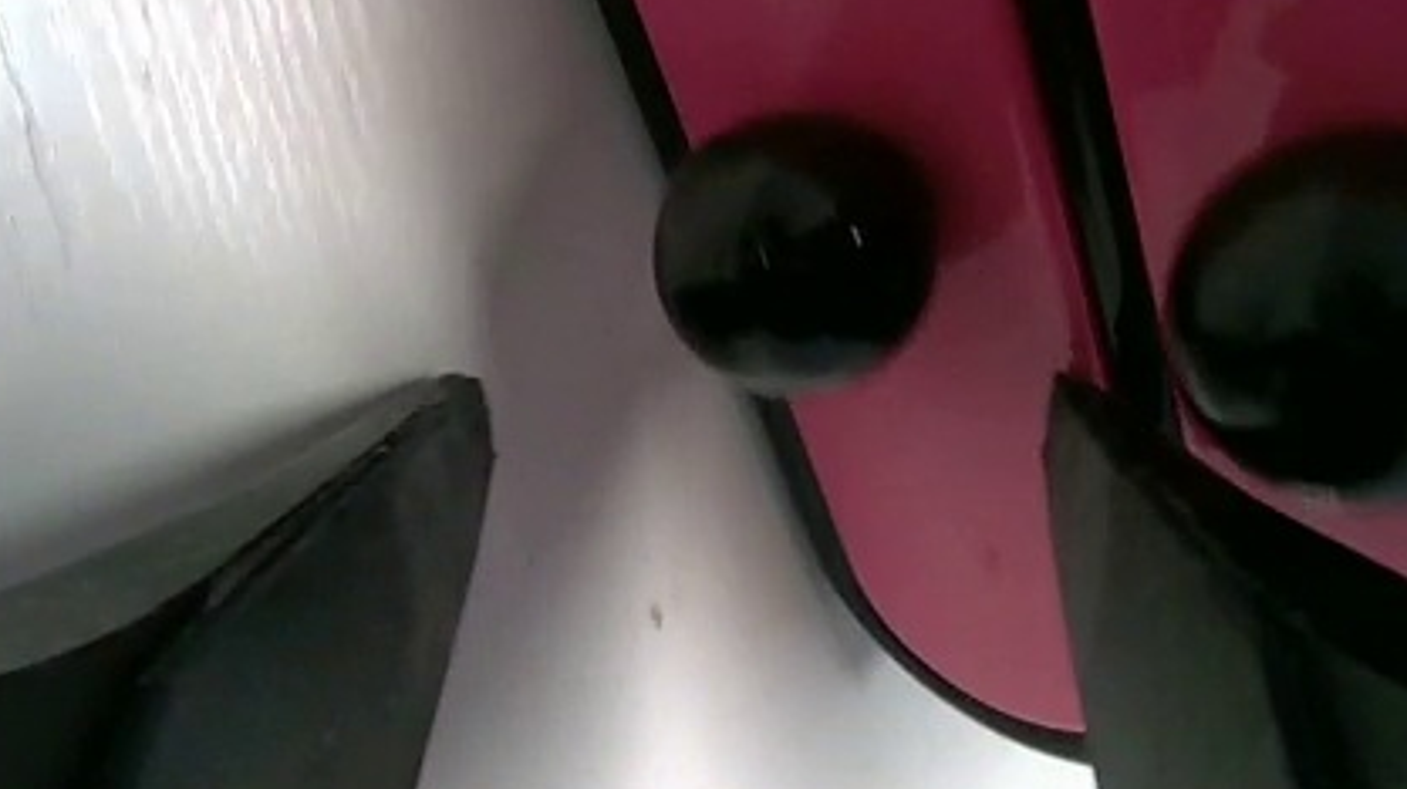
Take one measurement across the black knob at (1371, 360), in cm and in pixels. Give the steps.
Real span ≈ 2.7 cm
Opposite edges: (1371, 133), (1371, 497)
Span in pixels = 497 − 133 = 364 px
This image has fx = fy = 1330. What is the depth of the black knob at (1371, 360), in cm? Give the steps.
Depth = focal length × real span ÷ span in pixels = 1330 × 2.7 ÷ 364 = 9.9 cm
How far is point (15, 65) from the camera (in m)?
0.110
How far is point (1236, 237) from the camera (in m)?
0.100
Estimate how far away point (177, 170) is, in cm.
12.1
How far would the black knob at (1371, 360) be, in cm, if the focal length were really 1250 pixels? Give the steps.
Depth = focal length × real span ÷ span in pixels = 1250 × 2.7 ÷ 364 = 9.3 cm
